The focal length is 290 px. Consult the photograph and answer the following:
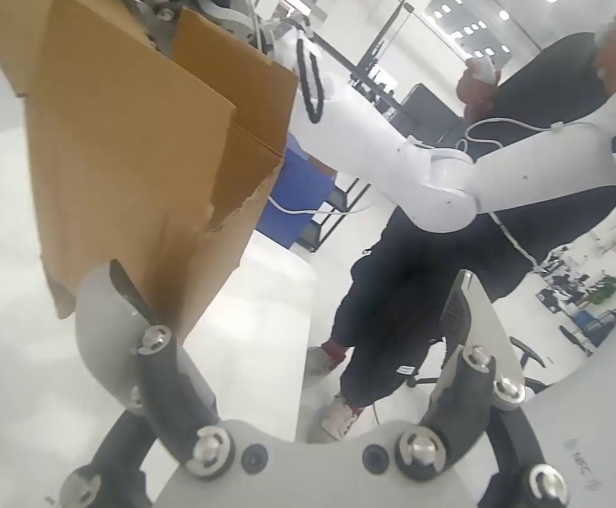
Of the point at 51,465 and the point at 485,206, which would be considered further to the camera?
the point at 485,206

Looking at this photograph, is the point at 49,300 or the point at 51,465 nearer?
the point at 51,465

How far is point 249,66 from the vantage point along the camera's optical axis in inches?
6.97

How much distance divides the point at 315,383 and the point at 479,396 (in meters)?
1.328

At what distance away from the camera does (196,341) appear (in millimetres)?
380

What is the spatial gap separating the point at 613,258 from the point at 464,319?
6.995 meters

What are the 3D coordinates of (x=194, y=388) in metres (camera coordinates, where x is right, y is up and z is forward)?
(-0.030, -0.035, 0.075)

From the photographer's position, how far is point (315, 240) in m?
2.031

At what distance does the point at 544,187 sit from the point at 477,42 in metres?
6.725

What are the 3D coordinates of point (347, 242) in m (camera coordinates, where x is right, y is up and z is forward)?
(0.364, 0.110, 2.628)

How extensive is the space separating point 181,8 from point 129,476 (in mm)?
220

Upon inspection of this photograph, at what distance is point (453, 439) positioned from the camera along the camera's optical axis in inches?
2.43

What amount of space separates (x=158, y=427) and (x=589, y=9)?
6554 mm

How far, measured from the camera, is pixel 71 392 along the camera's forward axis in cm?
26.8

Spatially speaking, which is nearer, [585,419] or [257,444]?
[257,444]

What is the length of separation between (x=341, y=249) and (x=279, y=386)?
2078mm

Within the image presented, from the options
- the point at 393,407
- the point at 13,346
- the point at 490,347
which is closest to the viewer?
the point at 490,347

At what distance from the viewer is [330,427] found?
3.616 feet

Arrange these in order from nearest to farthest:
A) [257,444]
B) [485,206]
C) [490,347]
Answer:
[257,444] < [490,347] < [485,206]

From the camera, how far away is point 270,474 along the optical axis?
2.16 inches

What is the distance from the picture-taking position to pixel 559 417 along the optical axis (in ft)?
0.725

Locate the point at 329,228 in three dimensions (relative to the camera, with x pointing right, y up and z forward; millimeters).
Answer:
(171, 202, 2266)

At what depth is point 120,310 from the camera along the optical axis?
0.280 feet
